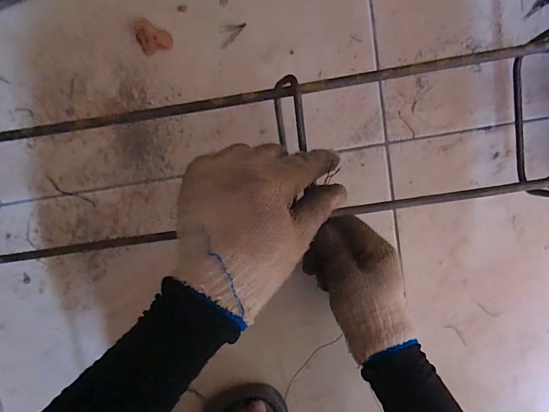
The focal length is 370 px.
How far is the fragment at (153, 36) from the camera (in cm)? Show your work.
Edges: (134, 36), (172, 36)
Real size ≈ 4.0 cm
Size in pixels = 172 - 134 = 38 px
Depth = focal length × real size / size in pixels = 370 × 4.0 / 38 = 38.9 cm
